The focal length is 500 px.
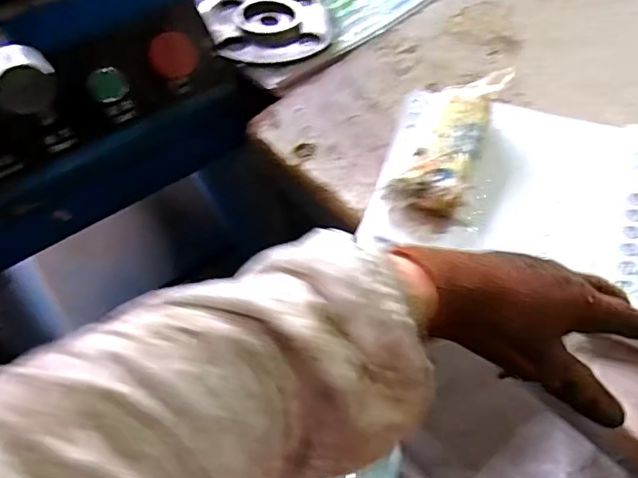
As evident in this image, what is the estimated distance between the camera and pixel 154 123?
1.560 ft

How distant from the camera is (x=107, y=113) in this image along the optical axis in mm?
463

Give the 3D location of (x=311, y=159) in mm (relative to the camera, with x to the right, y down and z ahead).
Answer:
(-7, -73, 458)

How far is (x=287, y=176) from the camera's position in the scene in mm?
475

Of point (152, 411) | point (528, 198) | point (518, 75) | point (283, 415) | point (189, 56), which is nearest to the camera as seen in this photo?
point (152, 411)

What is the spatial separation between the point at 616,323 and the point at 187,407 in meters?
0.23

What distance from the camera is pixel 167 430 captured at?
0.18 metres

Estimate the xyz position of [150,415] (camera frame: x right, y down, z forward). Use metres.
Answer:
(-0.059, 0.062, 0.175)

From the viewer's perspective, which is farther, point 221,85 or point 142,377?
point 221,85

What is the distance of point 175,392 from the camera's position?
0.18 metres

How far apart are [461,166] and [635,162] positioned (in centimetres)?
16.8

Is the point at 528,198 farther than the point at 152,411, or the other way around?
the point at 528,198

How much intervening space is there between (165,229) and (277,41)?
0.60 m

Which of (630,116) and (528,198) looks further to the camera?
(630,116)

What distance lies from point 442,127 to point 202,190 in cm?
69.6

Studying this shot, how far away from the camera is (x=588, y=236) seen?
1.307 feet

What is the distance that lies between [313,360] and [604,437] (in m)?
0.27

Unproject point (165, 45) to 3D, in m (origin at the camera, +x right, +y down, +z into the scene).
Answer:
(-0.137, -0.172, 0.449)

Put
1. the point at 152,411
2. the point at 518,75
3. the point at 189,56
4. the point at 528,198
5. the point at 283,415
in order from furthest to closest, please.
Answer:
the point at 518,75 > the point at 189,56 > the point at 528,198 > the point at 283,415 > the point at 152,411

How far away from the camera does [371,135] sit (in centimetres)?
47.5

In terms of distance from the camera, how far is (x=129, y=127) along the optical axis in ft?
1.56

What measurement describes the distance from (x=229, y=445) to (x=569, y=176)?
1.233 feet

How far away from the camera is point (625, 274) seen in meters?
0.38
